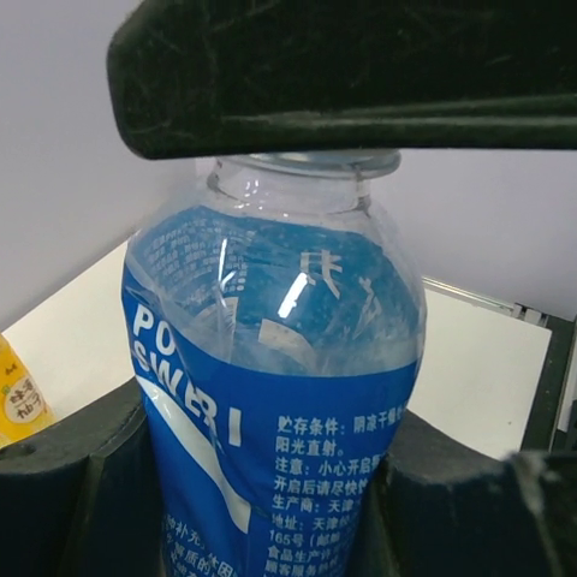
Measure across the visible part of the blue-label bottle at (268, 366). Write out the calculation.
Actual size ~ 4.5 cm
Edges: (134, 372), (421, 360)
Size in pixels = sqrt((421 - 134)**2 + (372 - 360)**2) = 287 px
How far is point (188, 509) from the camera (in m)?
0.085
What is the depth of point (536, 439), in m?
0.623
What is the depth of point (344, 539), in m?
0.079
